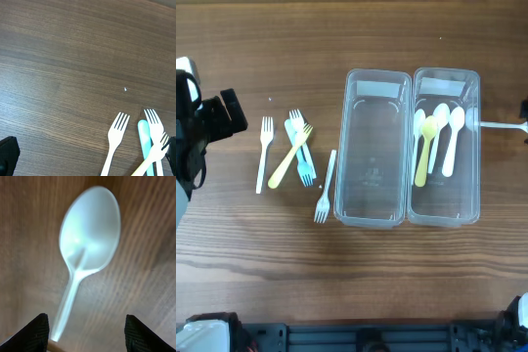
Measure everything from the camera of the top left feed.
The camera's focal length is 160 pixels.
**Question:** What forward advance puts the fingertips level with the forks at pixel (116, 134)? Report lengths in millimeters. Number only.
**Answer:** 150

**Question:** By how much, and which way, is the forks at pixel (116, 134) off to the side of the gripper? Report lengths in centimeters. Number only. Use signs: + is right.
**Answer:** +4.0

